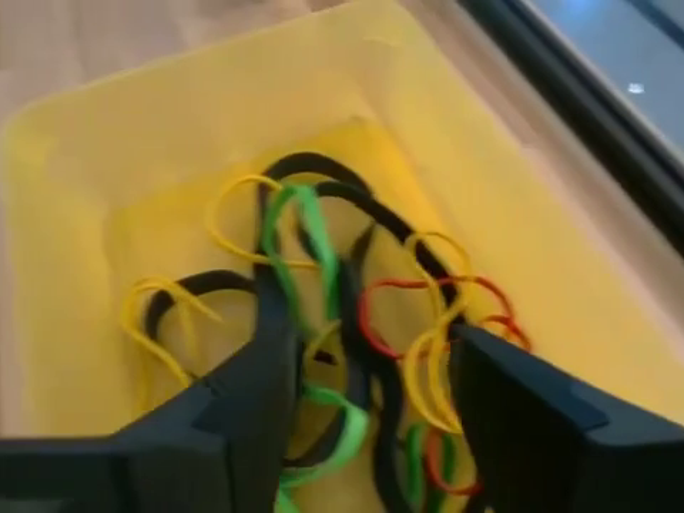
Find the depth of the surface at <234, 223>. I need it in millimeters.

about 237 mm

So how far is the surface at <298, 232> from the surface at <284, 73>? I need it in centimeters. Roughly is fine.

about 8 cm

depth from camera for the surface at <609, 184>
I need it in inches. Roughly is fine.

about 9 in

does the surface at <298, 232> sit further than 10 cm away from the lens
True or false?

true

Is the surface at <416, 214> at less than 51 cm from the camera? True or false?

true

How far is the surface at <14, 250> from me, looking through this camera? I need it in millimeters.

about 166 mm

